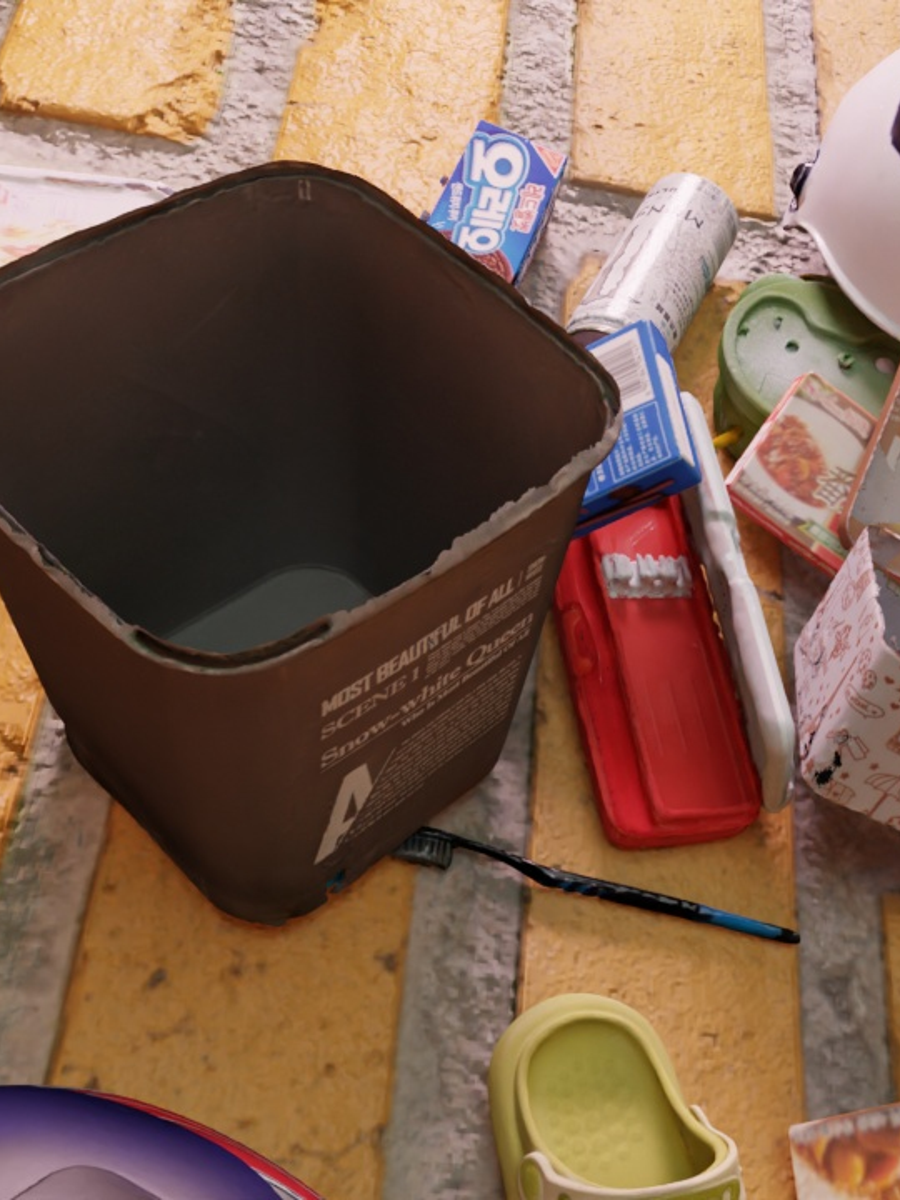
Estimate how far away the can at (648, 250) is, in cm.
85.0
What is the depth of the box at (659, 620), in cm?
70.6
